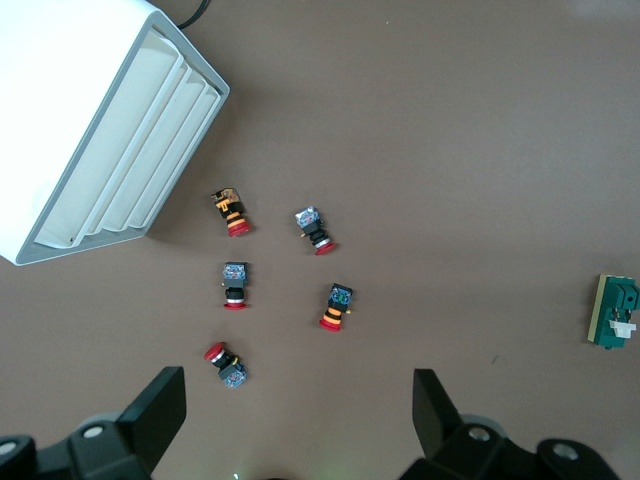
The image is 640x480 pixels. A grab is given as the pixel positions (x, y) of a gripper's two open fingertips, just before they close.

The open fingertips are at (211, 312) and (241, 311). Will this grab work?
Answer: No

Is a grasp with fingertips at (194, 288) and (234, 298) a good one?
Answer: No

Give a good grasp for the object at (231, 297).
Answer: [[222, 284], [252, 285]]

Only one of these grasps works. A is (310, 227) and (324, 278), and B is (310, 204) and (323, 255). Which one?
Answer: B

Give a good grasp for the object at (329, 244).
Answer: [[301, 237], [328, 224]]

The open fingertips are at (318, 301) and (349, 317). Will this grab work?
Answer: Yes

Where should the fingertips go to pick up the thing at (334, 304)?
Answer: [[321, 300], [351, 310]]

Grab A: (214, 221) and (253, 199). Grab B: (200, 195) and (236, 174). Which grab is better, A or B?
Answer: A

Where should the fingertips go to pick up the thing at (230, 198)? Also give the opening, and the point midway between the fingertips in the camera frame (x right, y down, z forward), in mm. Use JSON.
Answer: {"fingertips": [[220, 218], [247, 205]], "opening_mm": 50, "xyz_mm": [-149, -54, 644]}

